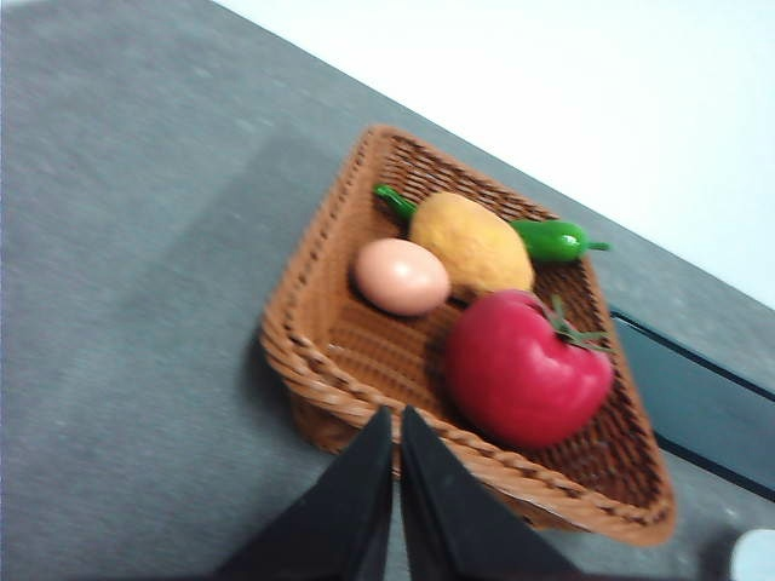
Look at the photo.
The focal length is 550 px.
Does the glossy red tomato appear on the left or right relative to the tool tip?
right
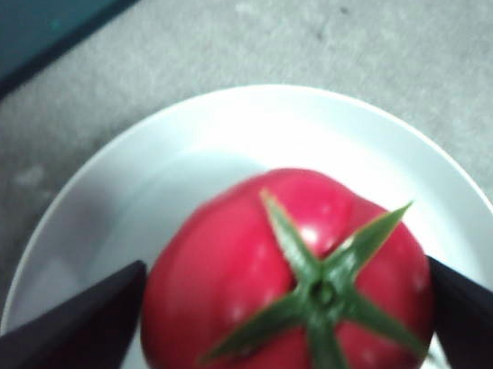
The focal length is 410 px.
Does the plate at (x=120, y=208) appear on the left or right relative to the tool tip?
left
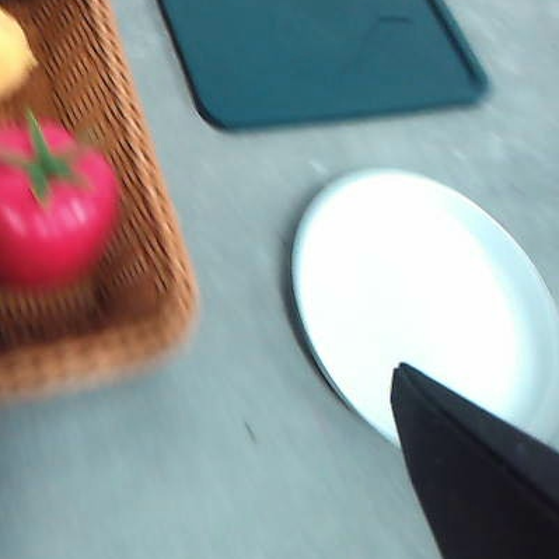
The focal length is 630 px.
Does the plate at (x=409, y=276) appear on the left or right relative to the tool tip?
right
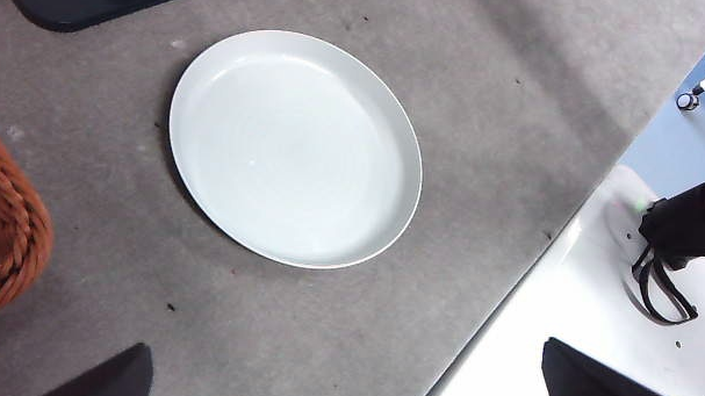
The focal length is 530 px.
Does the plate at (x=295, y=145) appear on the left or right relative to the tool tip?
left
